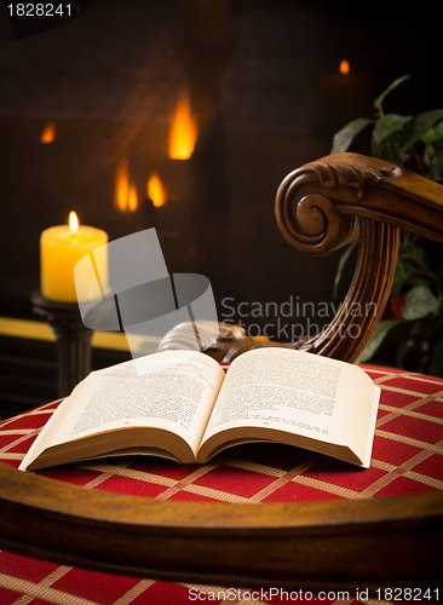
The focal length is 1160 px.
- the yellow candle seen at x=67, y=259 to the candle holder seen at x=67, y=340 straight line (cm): 9.2
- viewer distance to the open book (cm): 90.9
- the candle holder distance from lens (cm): 118.4
